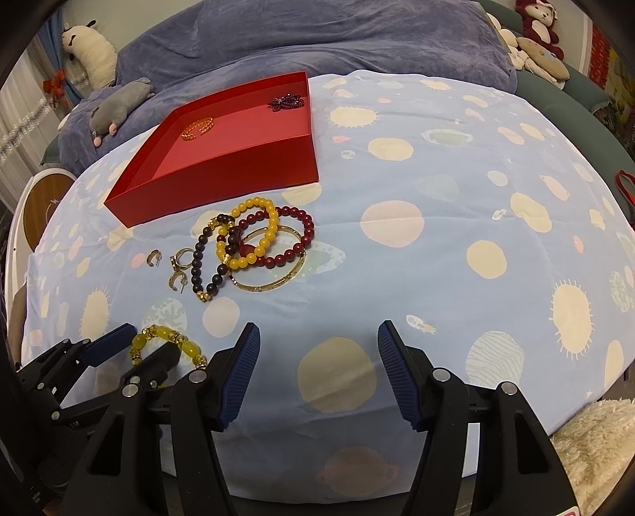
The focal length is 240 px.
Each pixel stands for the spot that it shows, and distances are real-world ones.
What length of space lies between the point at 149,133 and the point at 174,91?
26.67 inches

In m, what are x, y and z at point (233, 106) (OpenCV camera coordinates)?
(-0.143, -0.270, 0.331)

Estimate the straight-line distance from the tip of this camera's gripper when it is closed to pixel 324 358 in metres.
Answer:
0.02

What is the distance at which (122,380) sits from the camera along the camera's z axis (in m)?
0.09

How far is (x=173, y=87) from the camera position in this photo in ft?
2.81

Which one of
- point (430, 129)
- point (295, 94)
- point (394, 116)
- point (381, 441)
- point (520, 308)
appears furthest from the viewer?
point (295, 94)

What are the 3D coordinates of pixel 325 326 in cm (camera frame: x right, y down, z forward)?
(0.4, 3.6, 14.8)

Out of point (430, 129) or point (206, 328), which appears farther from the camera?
point (430, 129)

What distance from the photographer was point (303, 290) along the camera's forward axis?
16.2 centimetres

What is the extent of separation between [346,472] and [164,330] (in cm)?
16.0

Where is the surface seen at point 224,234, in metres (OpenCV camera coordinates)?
(-0.080, -0.028, 0.197)

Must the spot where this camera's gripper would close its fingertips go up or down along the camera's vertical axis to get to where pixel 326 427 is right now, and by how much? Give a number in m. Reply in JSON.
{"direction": "down", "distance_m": 0.053}

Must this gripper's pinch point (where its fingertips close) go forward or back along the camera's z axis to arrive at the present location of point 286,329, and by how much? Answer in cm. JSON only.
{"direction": "forward", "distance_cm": 2.1}

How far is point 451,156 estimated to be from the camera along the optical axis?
8.40 inches

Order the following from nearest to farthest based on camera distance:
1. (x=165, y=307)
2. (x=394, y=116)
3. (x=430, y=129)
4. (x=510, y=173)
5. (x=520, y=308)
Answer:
(x=520, y=308) → (x=165, y=307) → (x=510, y=173) → (x=430, y=129) → (x=394, y=116)

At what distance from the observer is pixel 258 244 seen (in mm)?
188

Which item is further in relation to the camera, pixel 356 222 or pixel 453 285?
pixel 356 222

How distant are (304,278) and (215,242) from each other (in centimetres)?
8.9

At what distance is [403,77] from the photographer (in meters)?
0.35

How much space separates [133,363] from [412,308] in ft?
0.71

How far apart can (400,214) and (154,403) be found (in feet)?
0.63

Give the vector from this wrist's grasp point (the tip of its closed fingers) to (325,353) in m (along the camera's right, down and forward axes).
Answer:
(0.003, 0.015, 0.011)

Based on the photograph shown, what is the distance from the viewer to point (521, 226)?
161 mm

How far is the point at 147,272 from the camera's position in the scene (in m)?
0.19

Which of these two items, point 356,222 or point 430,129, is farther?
point 430,129

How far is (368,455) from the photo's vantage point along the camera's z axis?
0.10 metres

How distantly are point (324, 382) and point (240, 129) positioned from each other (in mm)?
335
